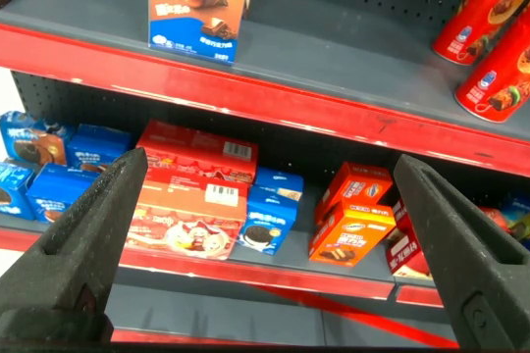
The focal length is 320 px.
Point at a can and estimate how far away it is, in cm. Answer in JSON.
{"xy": [512, 73], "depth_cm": 35.9}
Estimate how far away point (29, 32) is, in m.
0.327
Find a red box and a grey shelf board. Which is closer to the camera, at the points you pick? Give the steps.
Red box: pixel (185, 150), depth ≈ 63.5 cm
Grey shelf board: pixel (322, 47), depth ≈ 42.0 cm
Depths: 42.0 < 63.5
Closer to the camera: grey shelf board
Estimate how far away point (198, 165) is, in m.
0.633
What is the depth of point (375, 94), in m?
0.368
